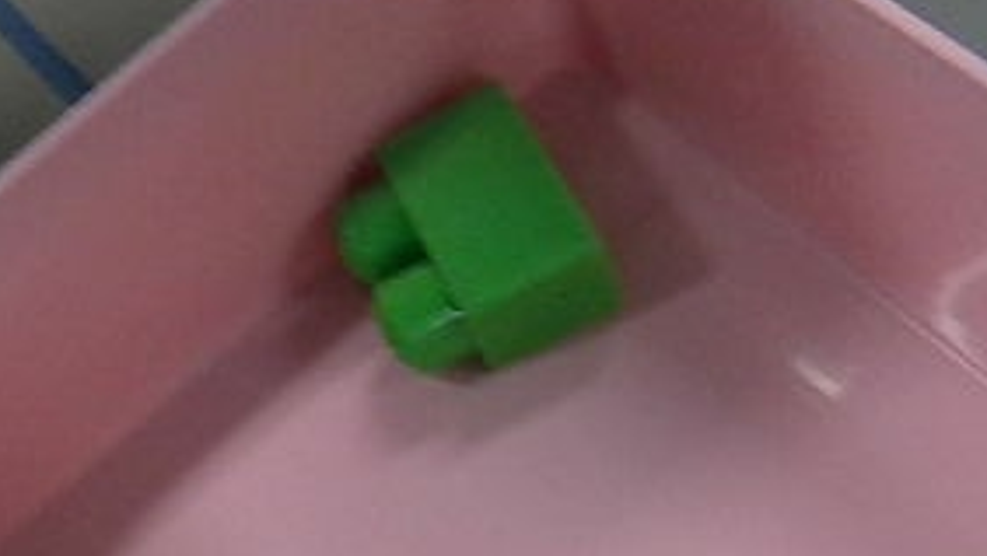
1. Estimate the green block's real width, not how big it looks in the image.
Approximately 5.7 cm.
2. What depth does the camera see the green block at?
Approximately 40.9 cm.
